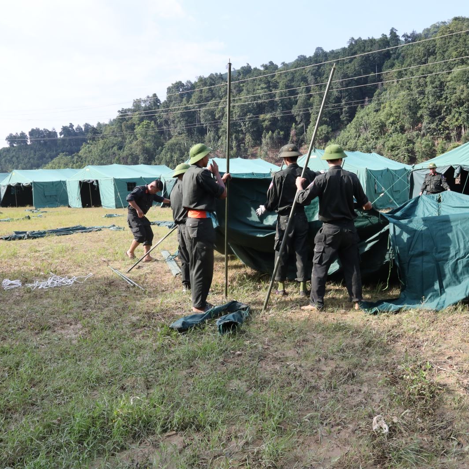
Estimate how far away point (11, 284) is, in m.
6.434
